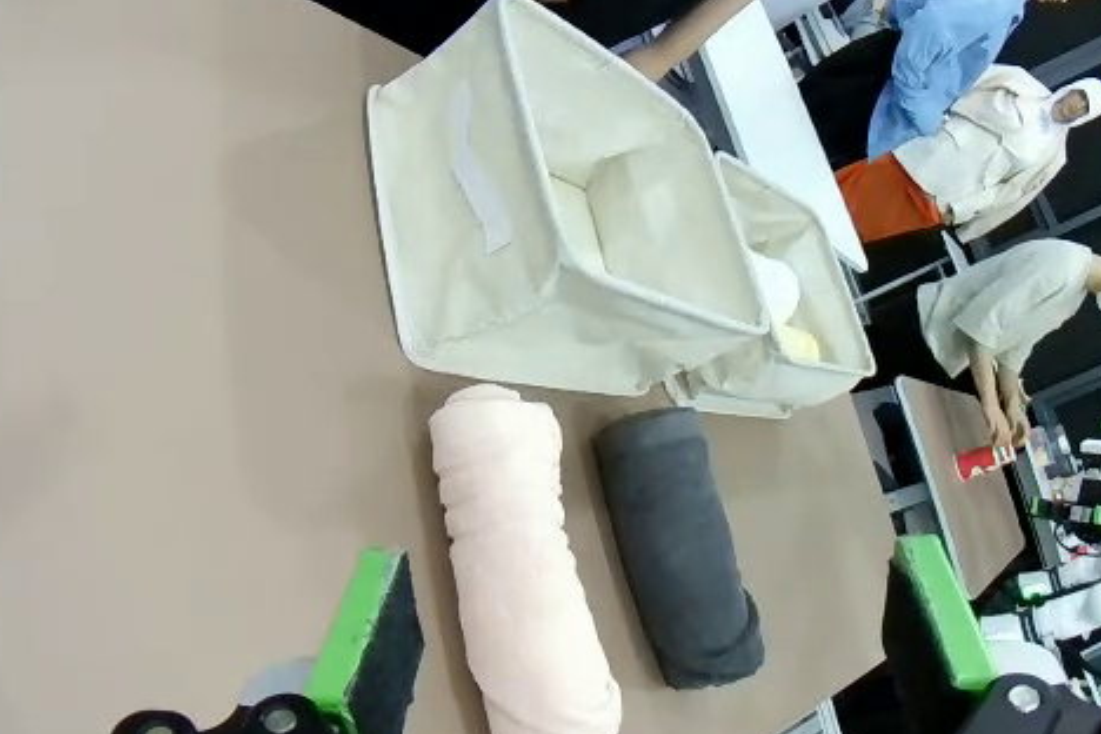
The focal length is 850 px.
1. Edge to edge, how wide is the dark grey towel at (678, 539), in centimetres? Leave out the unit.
8.2
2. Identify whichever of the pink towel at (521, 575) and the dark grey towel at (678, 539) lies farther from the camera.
dark grey towel
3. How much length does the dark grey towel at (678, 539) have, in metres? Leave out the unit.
0.201
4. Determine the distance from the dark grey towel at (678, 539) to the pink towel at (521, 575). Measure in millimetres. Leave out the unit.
173
